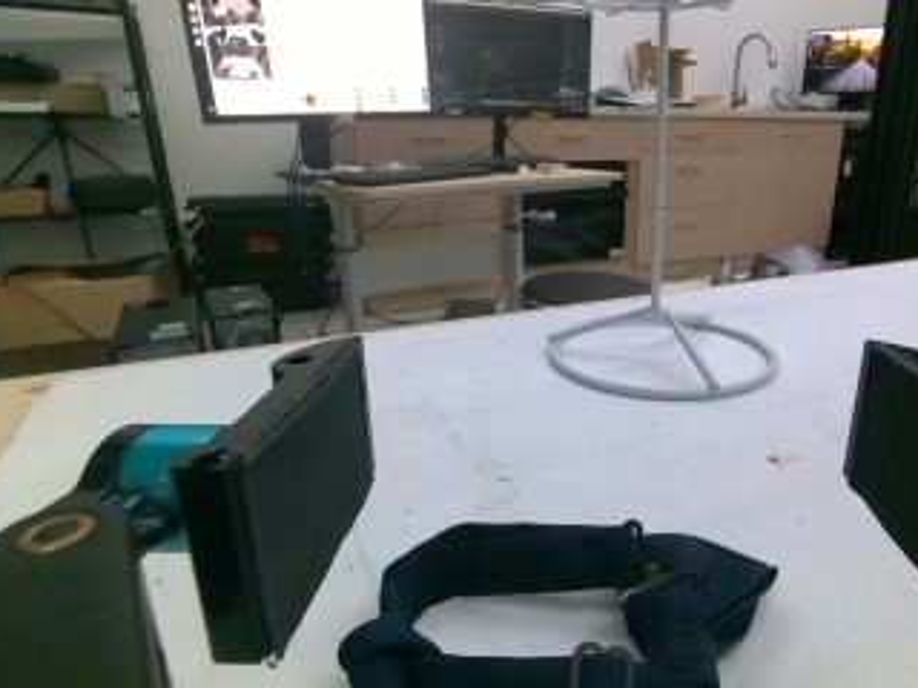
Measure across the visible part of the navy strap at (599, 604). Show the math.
Actual size ~ 10.1 cm
Endpoints: (380, 604), (755, 604)
Size in the image = 755 - 380 = 375 px
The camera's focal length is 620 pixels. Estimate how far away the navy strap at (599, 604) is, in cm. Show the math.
Depth = focal length * actual size / size in the image = 620 * 10.1 / 375 = 16.7 cm
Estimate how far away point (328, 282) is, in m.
2.676
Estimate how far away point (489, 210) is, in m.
2.653
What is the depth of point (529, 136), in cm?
263.3
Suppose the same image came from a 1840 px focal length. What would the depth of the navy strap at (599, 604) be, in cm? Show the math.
Depth = focal length * actual size / size in the image = 1840 * 10.1 / 375 = 49.6 cm
